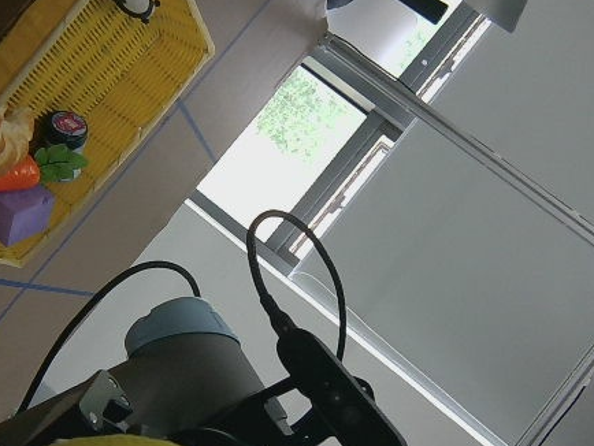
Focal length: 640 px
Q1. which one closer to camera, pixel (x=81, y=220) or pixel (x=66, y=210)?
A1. pixel (x=66, y=210)

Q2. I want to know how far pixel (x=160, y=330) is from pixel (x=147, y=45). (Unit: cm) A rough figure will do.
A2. 50

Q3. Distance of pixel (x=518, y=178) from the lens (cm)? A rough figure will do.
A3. 142

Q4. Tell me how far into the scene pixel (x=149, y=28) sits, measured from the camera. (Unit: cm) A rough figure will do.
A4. 81

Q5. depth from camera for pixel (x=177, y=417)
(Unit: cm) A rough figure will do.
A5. 35

